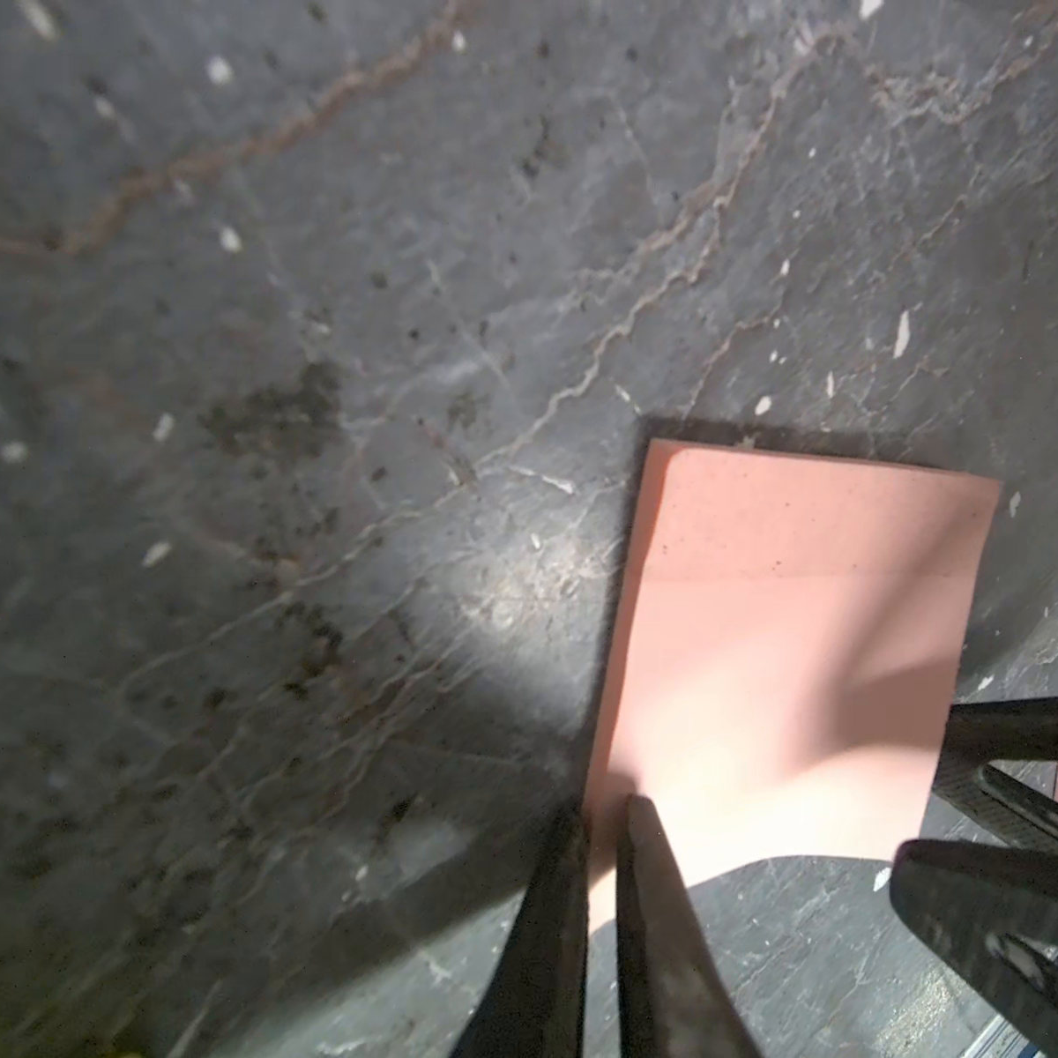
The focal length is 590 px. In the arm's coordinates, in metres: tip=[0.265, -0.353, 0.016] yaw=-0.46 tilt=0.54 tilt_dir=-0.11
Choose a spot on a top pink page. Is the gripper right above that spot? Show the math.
Top pink page: pixel (783, 696)
Where the gripper would land: (602, 840)
Offset right in the image ~ 0.034 m
Offset up in the image ~ 0.016 m
Image right, in the arm's axes = (cos(yaw), sin(yaw)) = (cos(-0.46), sin(-0.46)) = (0.896, -0.444)
Image up, in the arm's axes = (-sin(yaw), cos(yaw)) = (0.444, 0.896)
Move = offset right * image right + offset up * image up = 0.034 * (0.896, -0.444) + 0.016 * (0.444, 0.896) = (0.038, -0.001) m
Target = tip + move = (0.265, -0.353) + (0.038, -0.001) = (0.303, -0.354) m
Length of the move = sqrt(0.038**2 + (-0.001)**2) = 0.038 m
Lined up (within 0.02 m)? 0.038 >= 0.02, so no
